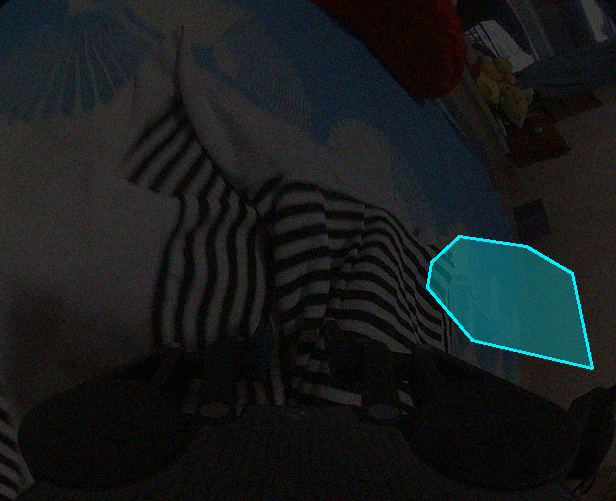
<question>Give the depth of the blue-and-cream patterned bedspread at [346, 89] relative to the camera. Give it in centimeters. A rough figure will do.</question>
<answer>36 centimeters.</answer>
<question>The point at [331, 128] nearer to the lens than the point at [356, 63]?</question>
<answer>Yes.</answer>
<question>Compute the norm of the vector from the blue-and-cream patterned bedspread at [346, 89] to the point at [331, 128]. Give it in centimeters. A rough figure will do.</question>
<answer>11 centimeters.</answer>
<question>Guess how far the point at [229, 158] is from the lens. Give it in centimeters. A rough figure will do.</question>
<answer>18 centimeters.</answer>
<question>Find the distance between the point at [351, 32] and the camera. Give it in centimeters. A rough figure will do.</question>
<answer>46 centimeters.</answer>
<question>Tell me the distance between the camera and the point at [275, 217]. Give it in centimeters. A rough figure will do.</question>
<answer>19 centimeters.</answer>
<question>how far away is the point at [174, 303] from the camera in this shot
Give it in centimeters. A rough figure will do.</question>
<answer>15 centimeters.</answer>
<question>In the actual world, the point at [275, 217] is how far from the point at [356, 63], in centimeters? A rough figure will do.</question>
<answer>41 centimeters.</answer>
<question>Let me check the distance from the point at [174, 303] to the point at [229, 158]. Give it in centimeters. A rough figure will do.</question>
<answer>10 centimeters.</answer>
